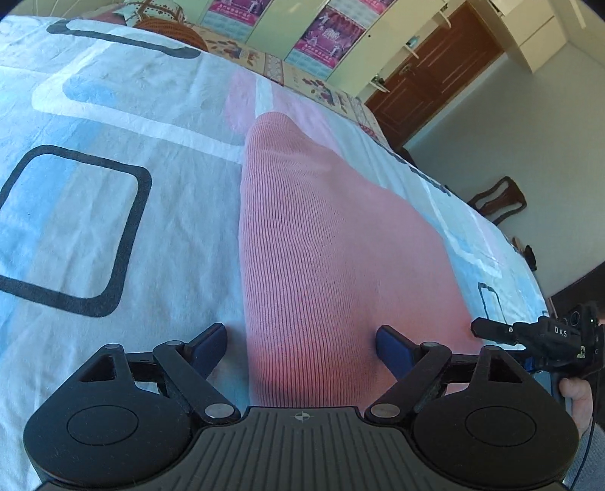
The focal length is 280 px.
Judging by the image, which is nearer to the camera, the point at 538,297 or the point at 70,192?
the point at 70,192

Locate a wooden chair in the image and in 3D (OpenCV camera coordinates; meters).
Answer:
(498, 199), at (1.823, -0.583, 2.150)

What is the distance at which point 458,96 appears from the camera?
2.576 metres

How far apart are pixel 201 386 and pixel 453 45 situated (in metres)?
3.428

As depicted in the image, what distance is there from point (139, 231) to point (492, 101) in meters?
3.508

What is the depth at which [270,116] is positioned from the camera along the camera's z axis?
22.3 cm

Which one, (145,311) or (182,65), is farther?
(182,65)

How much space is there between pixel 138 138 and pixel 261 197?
0.363 ft

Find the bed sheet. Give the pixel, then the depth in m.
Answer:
[94,226], 0.127 m

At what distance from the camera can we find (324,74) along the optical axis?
1.971 meters

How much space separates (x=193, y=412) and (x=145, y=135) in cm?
19.9

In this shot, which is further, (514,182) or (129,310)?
(514,182)

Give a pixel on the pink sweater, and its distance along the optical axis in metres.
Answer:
(324, 241), 0.159 metres

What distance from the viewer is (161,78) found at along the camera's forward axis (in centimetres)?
21.7

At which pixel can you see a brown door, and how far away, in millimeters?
(427, 76), 2389 millimeters

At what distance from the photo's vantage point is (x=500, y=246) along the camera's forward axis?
2.040 ft

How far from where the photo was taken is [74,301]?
0.105m

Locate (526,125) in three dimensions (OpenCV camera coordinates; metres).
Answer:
(2.191, -1.341, 1.892)

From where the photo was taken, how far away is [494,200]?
2.198 m

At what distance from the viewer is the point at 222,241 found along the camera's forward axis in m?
0.176

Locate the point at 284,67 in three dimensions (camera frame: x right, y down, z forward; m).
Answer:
(-0.108, -1.105, 1.339)
